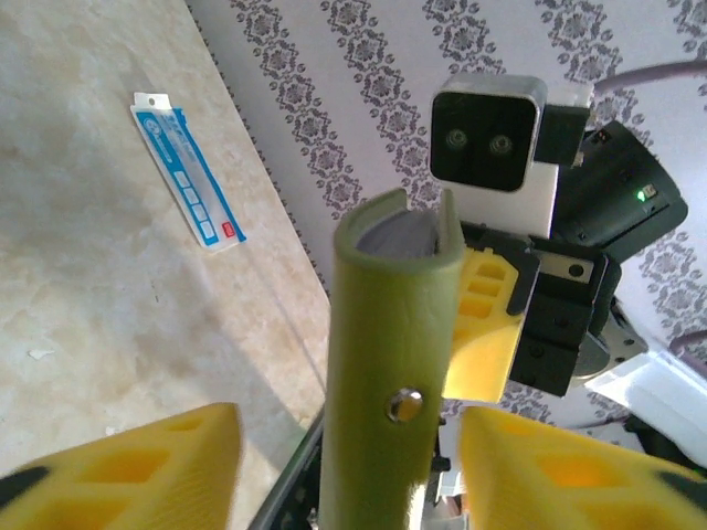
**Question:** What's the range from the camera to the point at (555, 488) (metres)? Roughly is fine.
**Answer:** 0.06 metres

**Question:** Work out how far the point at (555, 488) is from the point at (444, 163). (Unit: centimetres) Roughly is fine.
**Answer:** 15 centimetres

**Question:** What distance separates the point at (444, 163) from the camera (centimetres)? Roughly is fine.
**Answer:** 19 centimetres

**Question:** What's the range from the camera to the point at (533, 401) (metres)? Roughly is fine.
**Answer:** 0.74 metres

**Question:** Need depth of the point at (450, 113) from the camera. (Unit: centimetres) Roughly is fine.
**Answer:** 18 centimetres

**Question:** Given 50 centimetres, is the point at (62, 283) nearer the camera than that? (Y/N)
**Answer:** Y

